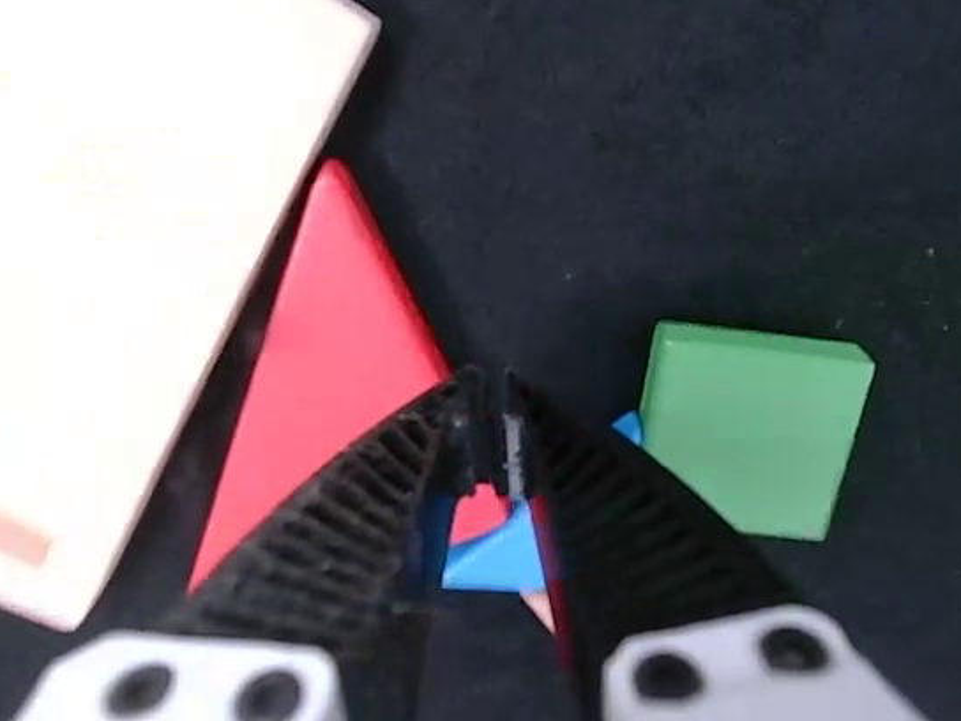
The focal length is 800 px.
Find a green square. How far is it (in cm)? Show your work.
Position in the image: (758, 426)
Opposite edges: (639, 415), (851, 445)
Apparent size = √((851 − 639)² + (445 − 415)²) = 214 px
True size ≈ 3.7 cm
Depth = focal length × true size ÷ apparent size = 800 × 3.7 ÷ 214 = 13.8 cm
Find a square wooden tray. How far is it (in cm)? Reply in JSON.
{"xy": [143, 158], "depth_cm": 12.7}
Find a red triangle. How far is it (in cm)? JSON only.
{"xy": [320, 386], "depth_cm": 14.3}
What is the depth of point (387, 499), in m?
0.101
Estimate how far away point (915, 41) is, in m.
0.126
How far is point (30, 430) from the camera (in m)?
0.143
